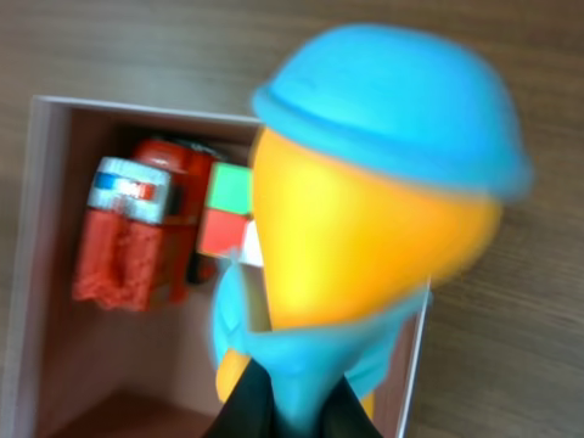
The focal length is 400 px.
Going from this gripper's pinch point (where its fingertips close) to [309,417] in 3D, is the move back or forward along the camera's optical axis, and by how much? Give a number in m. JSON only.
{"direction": "back", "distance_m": 0.023}

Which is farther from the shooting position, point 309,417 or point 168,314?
point 168,314

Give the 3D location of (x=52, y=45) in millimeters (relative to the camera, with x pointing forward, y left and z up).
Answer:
(296, 178, 130)

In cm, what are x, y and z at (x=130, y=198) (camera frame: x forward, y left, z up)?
(20.4, 8.2, 1.0)

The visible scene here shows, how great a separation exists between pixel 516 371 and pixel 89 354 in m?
0.27

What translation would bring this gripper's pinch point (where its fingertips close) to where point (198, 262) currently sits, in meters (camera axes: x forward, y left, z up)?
(0.145, 0.058, 0.009)

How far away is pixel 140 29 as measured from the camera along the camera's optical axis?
279 mm

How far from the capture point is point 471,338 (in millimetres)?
234

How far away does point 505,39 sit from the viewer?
22.7 centimetres

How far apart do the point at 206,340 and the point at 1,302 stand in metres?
0.17

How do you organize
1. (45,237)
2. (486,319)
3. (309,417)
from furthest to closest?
(486,319) → (45,237) → (309,417)

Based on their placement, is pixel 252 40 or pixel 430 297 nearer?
pixel 430 297

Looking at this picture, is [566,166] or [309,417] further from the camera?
[566,166]

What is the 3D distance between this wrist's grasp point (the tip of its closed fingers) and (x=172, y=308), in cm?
20.4

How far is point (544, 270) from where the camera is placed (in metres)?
0.22

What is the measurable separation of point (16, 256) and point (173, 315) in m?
0.14

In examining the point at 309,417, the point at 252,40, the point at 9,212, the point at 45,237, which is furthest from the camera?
the point at 9,212

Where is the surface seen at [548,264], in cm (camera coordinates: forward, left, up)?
(22.4, -14.9, -2.6)

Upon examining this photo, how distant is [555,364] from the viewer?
22.3 cm

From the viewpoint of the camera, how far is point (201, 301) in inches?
10.75

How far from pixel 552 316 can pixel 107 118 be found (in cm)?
27.8

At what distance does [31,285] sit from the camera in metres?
0.20

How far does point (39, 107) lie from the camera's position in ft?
0.98

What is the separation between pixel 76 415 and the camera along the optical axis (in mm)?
254

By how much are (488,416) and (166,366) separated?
213 millimetres

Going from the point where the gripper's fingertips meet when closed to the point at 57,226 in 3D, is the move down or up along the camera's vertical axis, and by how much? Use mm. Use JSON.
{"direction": "up", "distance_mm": 30}
